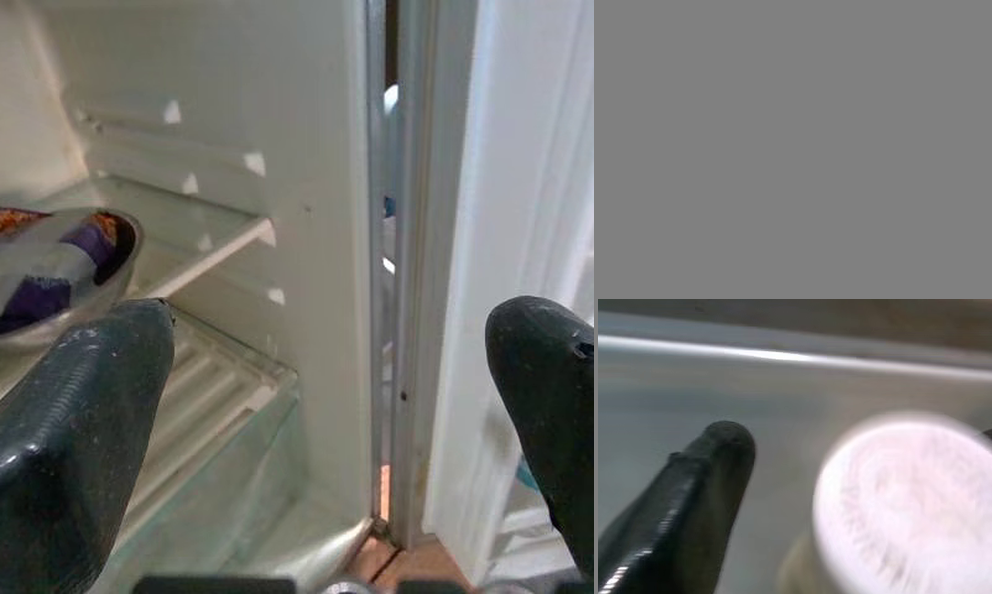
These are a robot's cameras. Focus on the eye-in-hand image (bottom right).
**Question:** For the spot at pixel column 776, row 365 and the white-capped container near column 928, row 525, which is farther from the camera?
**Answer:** The more distant is the spot at pixel column 776, row 365.

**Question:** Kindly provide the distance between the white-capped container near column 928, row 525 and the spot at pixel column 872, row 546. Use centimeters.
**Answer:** It's about 1.1cm.

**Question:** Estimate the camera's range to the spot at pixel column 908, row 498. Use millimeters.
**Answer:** About 68mm from the camera.

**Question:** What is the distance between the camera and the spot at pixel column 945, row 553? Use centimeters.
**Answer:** That's 6.2cm.

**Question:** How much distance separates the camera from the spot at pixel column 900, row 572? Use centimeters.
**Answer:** It's about 6.1cm away.

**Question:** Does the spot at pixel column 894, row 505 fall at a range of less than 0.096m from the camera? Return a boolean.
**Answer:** true

